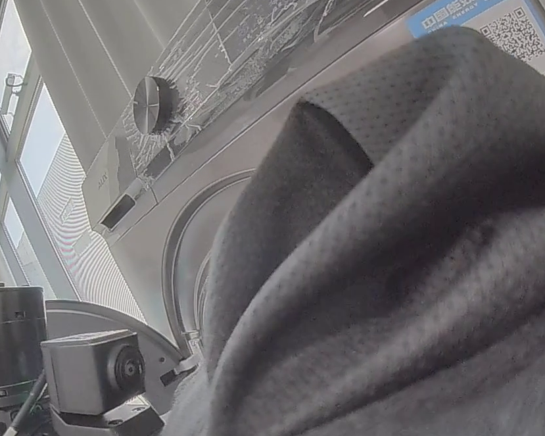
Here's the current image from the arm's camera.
The real-world distance between the spot at pixel column 238, row 89 and the spot at pixel column 178, row 185 is approximately 5.3 inches.
The depth of the spot at pixel column 71, row 365 is 4.2 inches.
In the real scene, the spot at pixel column 190, row 296 and the spot at pixel column 199, row 29 are separated by 12.2 inches, point to point.
The spot at pixel column 71, row 365 lies at a distance from the spot at pixel column 56, row 277 of about 107.6 inches.
